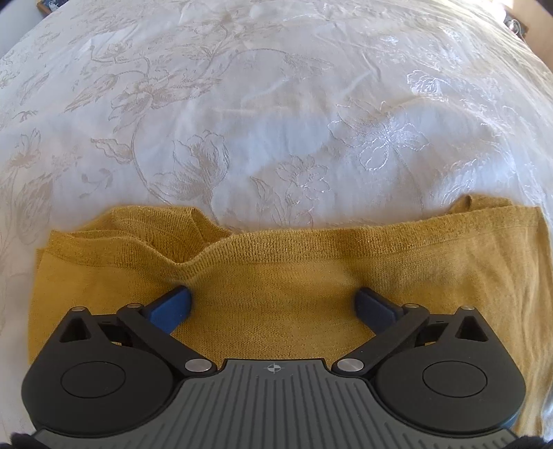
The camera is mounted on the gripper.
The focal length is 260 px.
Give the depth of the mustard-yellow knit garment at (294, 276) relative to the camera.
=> 11.9 cm
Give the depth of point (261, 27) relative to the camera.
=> 22.2 cm
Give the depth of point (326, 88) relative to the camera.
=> 17.8 cm
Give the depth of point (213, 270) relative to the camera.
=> 11.9 cm
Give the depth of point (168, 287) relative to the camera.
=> 11.8 cm
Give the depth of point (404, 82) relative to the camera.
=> 19.0 cm
